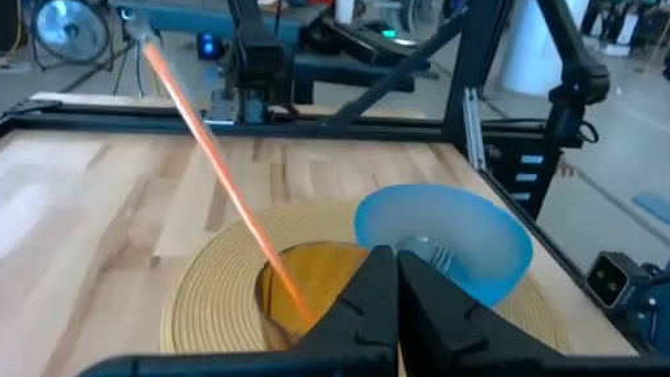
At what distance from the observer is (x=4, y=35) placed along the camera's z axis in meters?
3.783

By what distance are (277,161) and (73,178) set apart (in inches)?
12.33

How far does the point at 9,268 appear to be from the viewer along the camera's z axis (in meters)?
0.485

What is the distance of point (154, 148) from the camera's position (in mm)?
787

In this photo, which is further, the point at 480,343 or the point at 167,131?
the point at 167,131

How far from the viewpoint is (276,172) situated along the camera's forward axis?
70.9 centimetres

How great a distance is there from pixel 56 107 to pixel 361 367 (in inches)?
39.30

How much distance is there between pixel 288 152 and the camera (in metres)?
0.781

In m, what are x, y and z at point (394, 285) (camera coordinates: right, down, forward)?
(0.012, 0.019, 0.083)

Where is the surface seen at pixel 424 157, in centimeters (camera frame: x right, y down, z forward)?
(17.7, -6.0, 82.0)

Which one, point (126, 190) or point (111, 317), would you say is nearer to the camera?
point (111, 317)

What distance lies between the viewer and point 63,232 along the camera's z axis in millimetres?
551

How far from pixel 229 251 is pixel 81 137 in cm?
48.7

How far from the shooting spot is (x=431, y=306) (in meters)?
0.074

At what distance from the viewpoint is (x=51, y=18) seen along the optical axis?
135.09 inches

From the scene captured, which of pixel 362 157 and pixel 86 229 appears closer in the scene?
pixel 86 229

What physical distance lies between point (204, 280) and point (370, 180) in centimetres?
34.0
